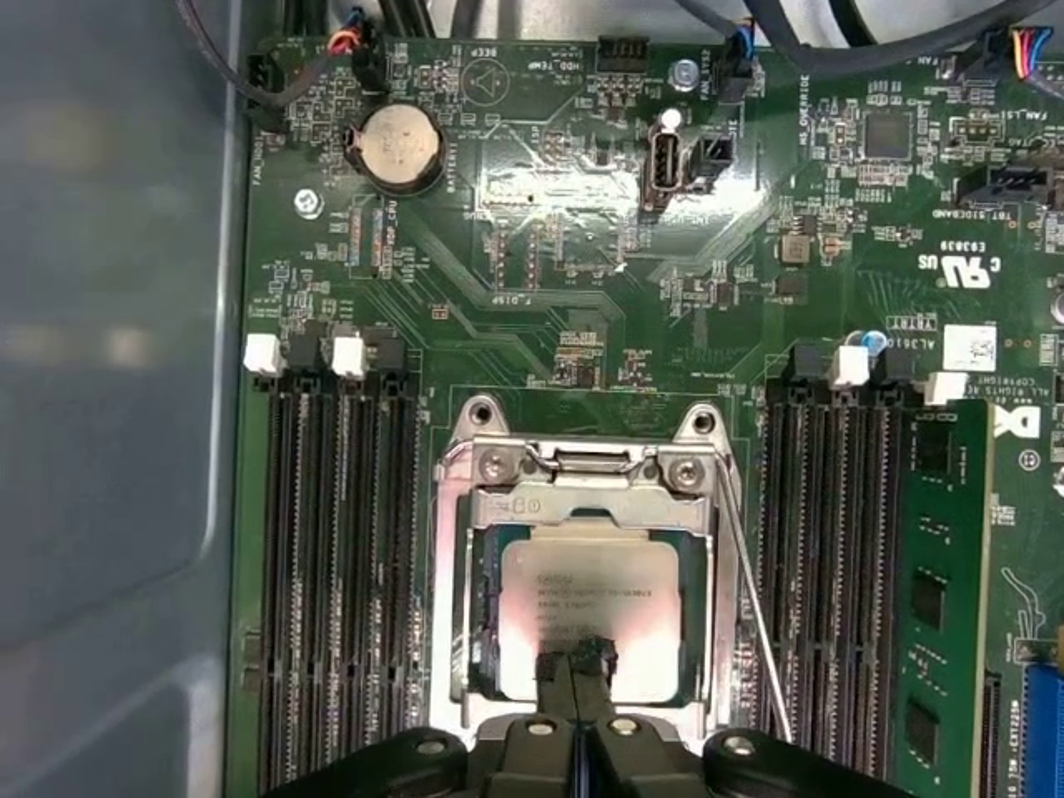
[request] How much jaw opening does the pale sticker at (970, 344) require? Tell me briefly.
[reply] The span of the pale sticker at (970, 344) from edge to edge is 0.013 m.
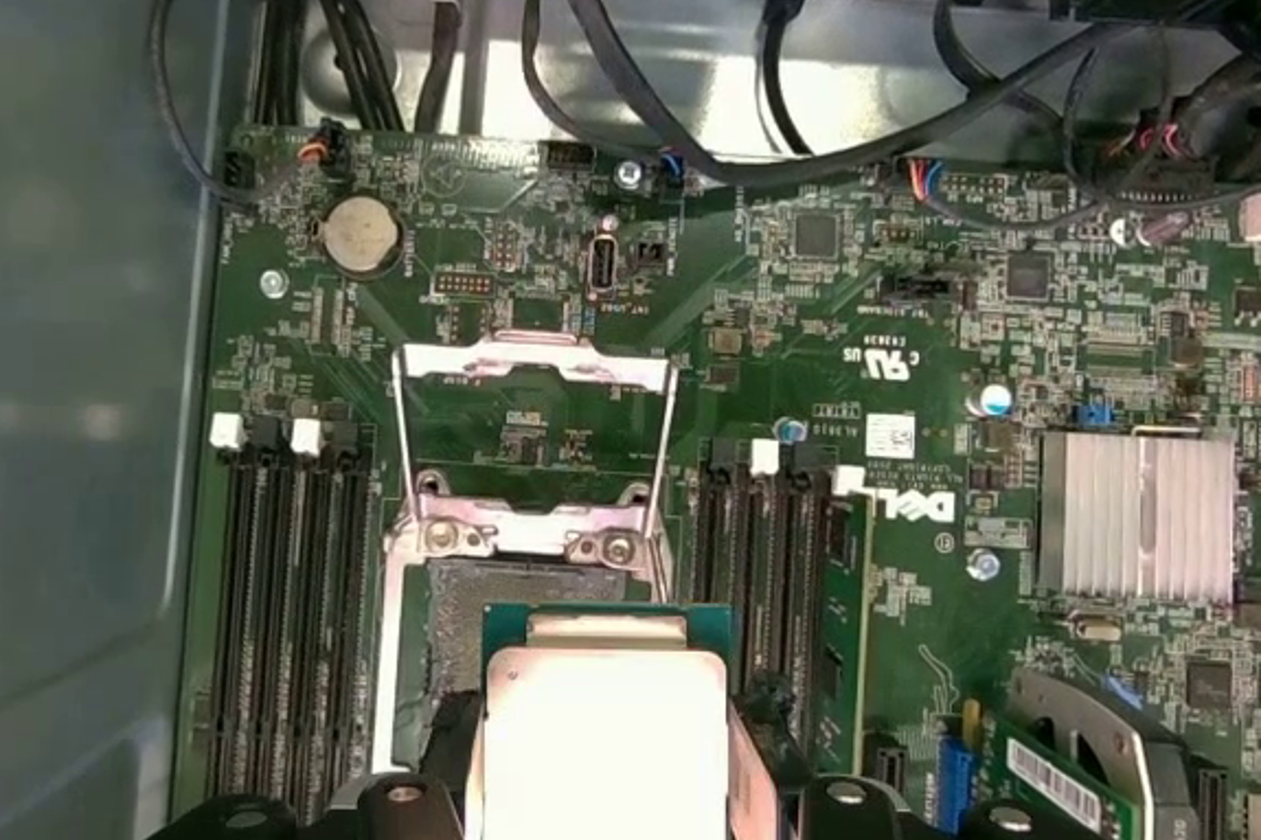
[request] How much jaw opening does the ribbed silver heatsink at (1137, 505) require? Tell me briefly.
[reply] The span of the ribbed silver heatsink at (1137, 505) from edge to edge is 0.048 m.
